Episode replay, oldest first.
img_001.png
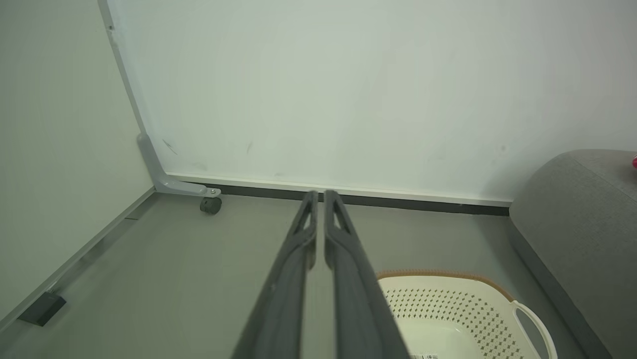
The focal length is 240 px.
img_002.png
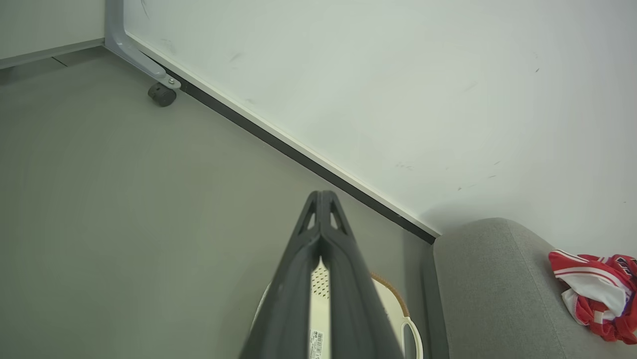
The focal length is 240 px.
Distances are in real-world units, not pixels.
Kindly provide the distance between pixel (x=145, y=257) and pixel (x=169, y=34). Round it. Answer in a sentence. The actual distance between pixel (x=145, y=257) and pixel (x=169, y=34) is close to 56 cm.
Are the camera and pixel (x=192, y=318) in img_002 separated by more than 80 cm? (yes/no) no
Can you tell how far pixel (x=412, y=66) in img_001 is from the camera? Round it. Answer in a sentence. From where the picture was taken, pixel (x=412, y=66) in img_001 is about 59 cm away.
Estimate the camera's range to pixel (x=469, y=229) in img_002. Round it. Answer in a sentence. In camera coordinates, pixel (x=469, y=229) in img_002 has a depth of 68 cm.
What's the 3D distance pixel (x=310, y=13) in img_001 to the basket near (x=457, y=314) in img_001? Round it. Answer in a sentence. The segment joining pixel (x=310, y=13) in img_001 and the basket near (x=457, y=314) in img_001 has a length of 74 cm.
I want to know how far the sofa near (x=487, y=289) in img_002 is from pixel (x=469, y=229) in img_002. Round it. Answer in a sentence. A string stretched from the sofa near (x=487, y=289) in img_002 to pixel (x=469, y=229) in img_002 would measure 18 cm.
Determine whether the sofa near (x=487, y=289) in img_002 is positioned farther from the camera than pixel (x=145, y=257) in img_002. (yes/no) yes
